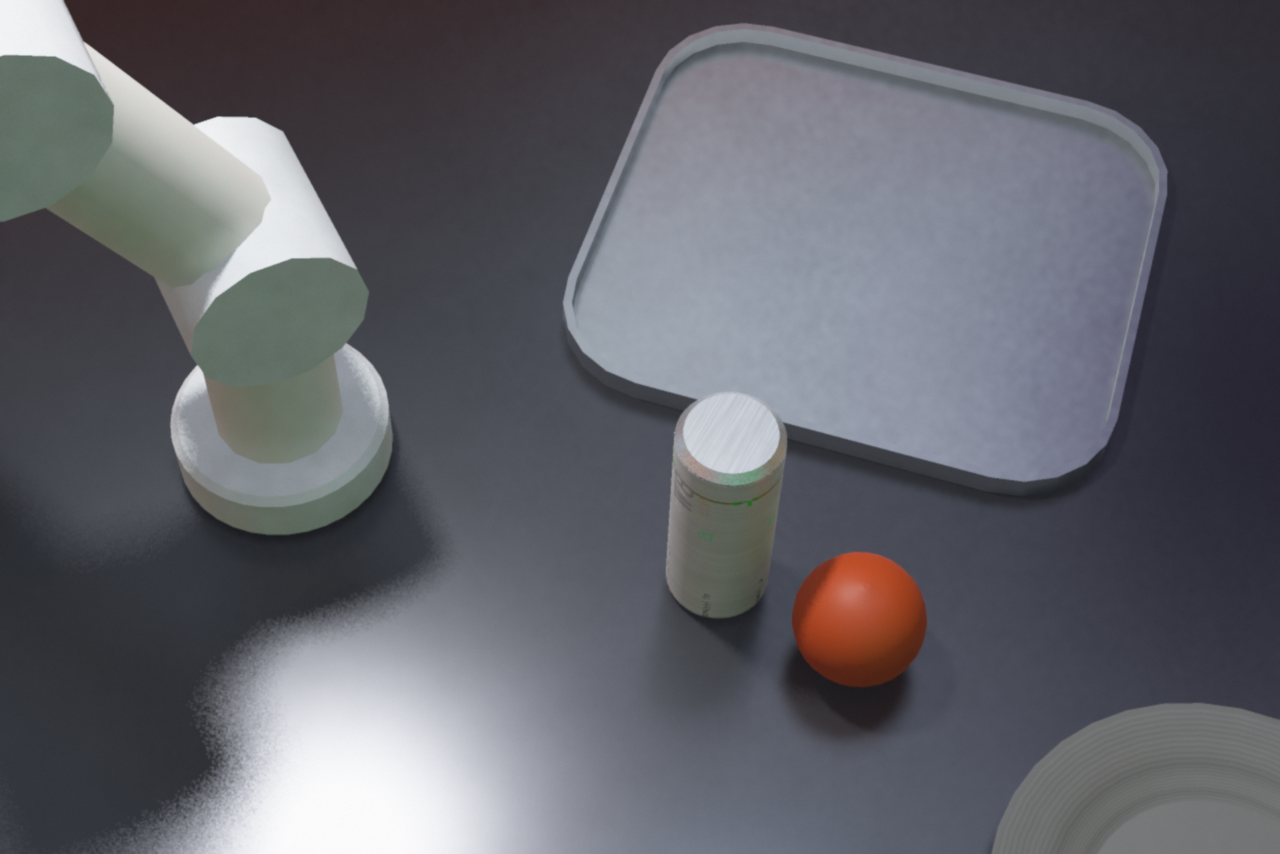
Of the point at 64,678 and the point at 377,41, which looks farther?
the point at 377,41

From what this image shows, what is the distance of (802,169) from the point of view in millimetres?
1243

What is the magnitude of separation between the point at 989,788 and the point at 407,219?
1.544ft

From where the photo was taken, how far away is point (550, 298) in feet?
3.90

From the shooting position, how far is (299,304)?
3.154ft

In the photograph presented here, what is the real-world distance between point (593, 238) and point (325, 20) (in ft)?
0.83

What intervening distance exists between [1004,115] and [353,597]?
50.2 cm

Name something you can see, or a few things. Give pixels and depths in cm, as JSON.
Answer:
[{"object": "can", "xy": [724, 503], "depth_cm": 97.8}]

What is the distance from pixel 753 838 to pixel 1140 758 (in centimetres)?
19.4

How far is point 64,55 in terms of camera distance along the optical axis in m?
0.79

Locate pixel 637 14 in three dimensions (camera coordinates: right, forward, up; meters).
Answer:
(-0.002, 1.318, 0.260)

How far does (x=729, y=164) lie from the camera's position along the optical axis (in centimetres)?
124.4

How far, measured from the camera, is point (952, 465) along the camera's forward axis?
1.11 meters

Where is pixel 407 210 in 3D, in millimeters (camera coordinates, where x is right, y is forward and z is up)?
(-136, 1223, 127)

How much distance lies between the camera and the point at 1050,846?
99.5cm

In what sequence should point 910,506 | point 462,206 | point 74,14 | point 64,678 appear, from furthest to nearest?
point 74,14 → point 462,206 → point 910,506 → point 64,678

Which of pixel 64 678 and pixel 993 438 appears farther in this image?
pixel 993 438

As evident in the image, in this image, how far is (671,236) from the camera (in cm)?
121.2
